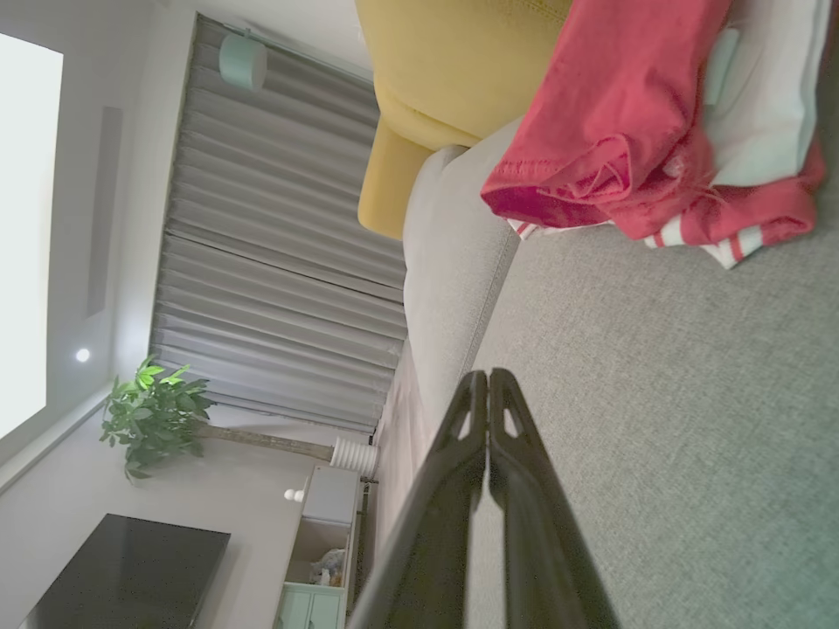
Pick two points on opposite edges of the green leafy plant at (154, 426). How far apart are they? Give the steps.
Physical size ≈ 73.1 cm
Edges: (143, 478), (165, 376)
Size in the image = √((165 − 143)² + (478 − 376)²) = 104 px
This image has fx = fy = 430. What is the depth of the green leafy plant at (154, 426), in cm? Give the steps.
Depth = focal length × physical size ÷ size in the image = 430 × 73.1 ÷ 104 = 302.2 cm
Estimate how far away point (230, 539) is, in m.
2.719
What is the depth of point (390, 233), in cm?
285.5
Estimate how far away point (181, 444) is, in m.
3.068
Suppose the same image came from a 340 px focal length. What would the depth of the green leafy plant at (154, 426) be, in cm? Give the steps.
Depth = focal length × physical size ÷ size in the image = 340 × 73.1 ÷ 104 = 239.0 cm
